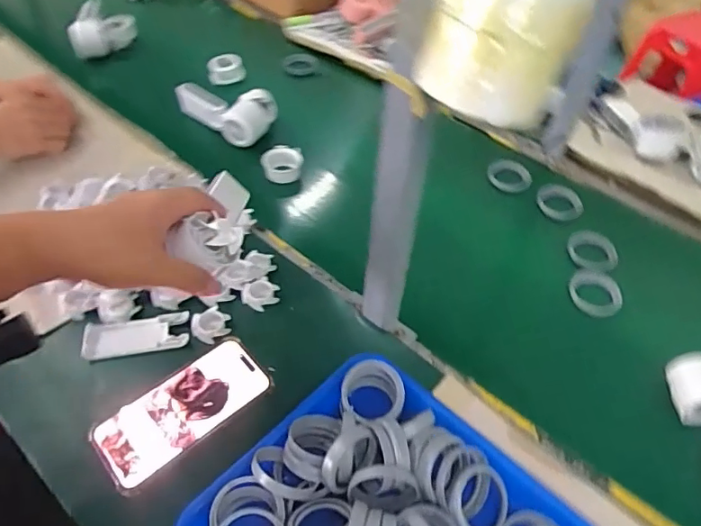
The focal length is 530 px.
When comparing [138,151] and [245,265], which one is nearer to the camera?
[245,265]

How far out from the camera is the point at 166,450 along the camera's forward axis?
0.50m

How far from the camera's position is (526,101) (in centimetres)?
31.9

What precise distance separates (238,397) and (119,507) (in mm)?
172

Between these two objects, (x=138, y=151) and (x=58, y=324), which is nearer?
(x=58, y=324)

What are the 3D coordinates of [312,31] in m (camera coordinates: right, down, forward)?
(-0.083, -0.509, 1.161)

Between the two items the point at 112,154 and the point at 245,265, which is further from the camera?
the point at 112,154

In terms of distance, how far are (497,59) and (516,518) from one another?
0.38 metres

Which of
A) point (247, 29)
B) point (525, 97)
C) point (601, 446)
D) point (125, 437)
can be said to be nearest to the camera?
point (525, 97)

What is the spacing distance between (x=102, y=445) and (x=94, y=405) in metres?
0.11

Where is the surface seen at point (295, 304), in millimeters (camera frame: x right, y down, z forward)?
(-65, 49, 625)

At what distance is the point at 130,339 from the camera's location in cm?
59.0

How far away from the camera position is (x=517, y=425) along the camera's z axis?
53.5cm

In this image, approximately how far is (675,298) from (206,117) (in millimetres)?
792

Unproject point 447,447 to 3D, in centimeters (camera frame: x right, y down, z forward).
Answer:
(8.6, 16.3, 46.6)

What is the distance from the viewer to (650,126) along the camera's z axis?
84.0 centimetres

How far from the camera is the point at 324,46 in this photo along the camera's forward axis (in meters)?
1.10

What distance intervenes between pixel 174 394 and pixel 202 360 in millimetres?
43

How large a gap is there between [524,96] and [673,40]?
2.18 metres

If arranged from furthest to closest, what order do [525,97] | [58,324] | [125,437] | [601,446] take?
[601,446] > [58,324] > [125,437] > [525,97]

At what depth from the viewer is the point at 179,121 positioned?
1.30 metres

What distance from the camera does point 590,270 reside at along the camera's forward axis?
69.2cm

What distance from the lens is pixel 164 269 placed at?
0.42 meters
